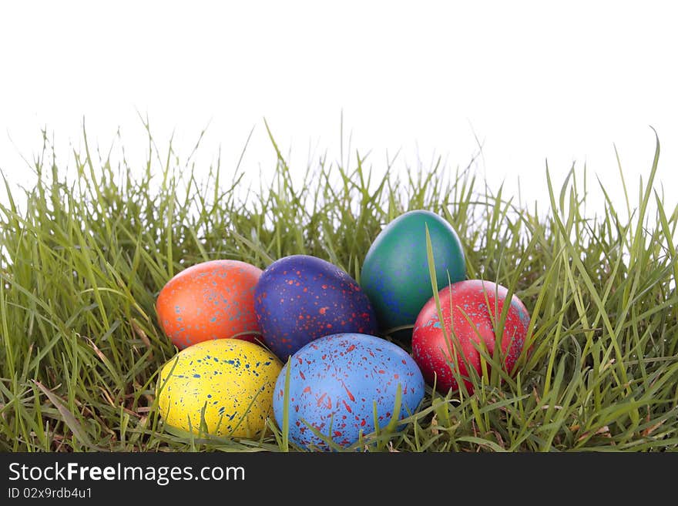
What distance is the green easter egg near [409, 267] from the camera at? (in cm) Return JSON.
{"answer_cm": 50.2}

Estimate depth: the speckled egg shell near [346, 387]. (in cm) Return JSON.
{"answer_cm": 44.1}

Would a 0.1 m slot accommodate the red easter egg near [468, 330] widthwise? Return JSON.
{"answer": true}

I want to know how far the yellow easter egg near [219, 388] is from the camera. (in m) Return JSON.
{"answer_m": 0.459}

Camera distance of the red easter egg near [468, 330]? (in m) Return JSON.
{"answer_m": 0.465}

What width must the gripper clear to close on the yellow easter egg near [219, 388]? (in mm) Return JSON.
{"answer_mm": 45}

